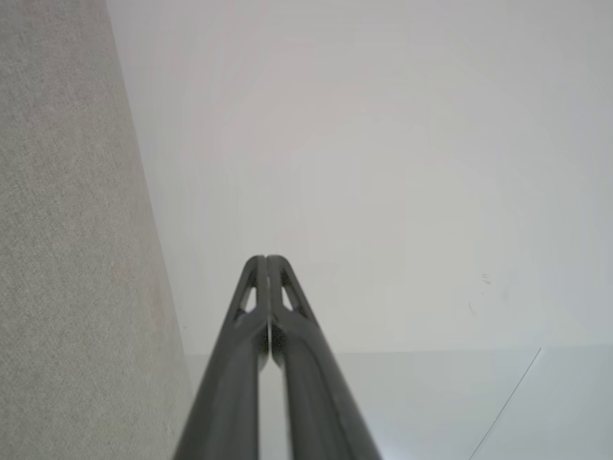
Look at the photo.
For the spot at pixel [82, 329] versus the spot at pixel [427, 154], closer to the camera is the spot at pixel [82, 329].
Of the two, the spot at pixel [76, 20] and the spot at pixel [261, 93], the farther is the spot at pixel [261, 93].
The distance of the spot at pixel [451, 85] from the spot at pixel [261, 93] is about 10.7 inches.
